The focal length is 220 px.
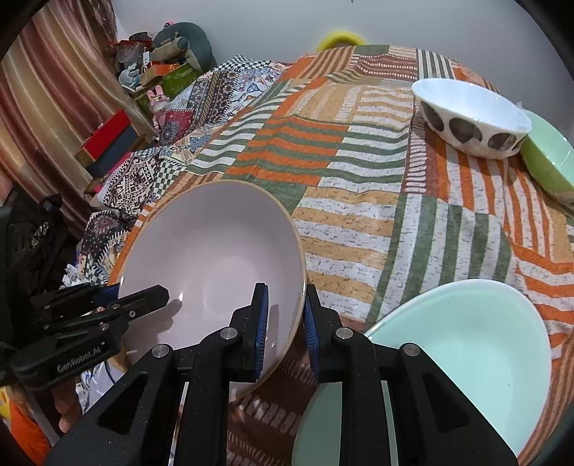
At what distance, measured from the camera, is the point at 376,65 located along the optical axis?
40.3 cm

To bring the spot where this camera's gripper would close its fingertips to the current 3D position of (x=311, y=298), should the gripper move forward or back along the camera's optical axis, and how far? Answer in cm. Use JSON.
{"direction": "back", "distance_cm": 2.7}

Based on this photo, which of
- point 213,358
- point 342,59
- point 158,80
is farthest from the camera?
point 158,80

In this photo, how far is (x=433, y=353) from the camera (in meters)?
0.10

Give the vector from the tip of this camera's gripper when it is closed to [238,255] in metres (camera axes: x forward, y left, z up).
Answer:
(0.046, 0.035, 0.023)

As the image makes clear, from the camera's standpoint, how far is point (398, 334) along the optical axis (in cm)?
10.0

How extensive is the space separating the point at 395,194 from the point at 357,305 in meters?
0.09

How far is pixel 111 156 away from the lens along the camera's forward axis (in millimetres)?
697

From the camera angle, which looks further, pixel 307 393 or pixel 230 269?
pixel 230 269

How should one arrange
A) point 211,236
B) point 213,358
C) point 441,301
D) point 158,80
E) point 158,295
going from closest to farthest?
point 213,358 → point 441,301 → point 158,295 → point 211,236 → point 158,80

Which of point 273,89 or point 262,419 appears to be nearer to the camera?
point 262,419

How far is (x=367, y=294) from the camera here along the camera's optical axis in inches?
5.24

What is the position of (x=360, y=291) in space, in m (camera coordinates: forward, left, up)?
(0.136, -0.052, -0.035)

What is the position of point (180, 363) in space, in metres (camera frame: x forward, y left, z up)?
(0.065, 0.036, -0.045)

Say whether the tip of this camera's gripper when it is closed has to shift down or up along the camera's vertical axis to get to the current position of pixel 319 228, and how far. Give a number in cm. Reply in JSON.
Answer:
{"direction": "up", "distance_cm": 4.4}

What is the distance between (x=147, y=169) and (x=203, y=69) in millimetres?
1093

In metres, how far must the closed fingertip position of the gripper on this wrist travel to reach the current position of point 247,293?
0.04

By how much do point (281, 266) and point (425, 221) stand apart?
0.10 meters

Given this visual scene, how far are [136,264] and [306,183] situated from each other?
0.566ft

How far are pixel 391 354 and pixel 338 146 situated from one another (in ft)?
0.69

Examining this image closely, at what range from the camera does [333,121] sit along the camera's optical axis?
24.5cm

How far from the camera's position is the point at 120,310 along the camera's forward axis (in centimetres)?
11.9

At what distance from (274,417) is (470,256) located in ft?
0.57

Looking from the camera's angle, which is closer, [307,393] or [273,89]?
[307,393]

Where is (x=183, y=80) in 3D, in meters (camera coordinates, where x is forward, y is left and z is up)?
(1.087, 0.644, 1.041)

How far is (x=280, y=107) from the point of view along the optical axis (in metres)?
0.29

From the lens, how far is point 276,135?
255 millimetres
